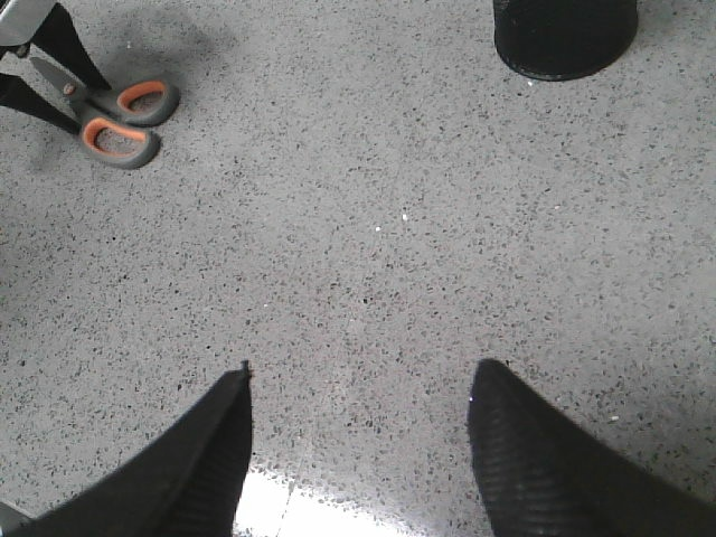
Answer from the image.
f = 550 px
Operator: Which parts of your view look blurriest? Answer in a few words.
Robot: The dark shapes at the bottom
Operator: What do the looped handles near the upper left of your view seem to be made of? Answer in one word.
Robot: Plastic
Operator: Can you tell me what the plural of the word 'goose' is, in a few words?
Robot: The plural is 'geese'
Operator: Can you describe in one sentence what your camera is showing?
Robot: A speckled grey surface with a pair of grey and orange scissors at the upper left, a black rounded object at the top right, and blurry dark gripper fingers at the bottom.
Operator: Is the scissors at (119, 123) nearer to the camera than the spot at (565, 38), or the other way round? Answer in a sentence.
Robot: Out of the spot at (565, 38) and the scissors at (119, 123), closest to the camera is the spot at (565, 38).
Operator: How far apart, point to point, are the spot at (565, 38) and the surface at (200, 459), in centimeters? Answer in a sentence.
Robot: The spot at (565, 38) and the surface at (200, 459) sit about 32.1 centimetres from each other.
